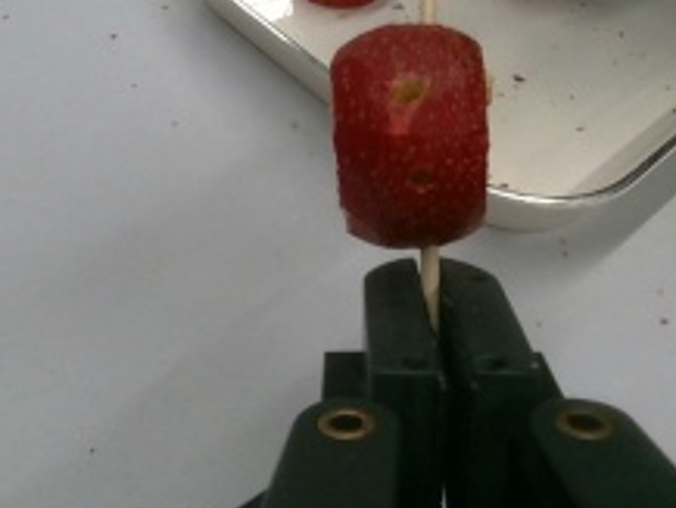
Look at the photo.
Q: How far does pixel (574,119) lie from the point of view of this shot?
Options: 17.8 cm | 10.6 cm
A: 17.8 cm
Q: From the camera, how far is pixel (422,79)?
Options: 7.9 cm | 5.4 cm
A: 7.9 cm
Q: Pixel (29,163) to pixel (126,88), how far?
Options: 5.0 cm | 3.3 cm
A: 3.3 cm
